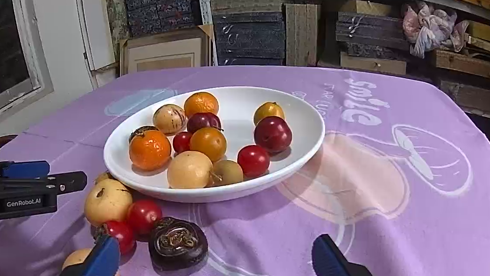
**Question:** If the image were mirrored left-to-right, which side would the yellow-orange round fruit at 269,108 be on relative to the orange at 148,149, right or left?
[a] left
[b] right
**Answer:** [a]

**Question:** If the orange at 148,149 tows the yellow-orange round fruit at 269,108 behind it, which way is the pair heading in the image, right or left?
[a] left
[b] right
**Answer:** [a]

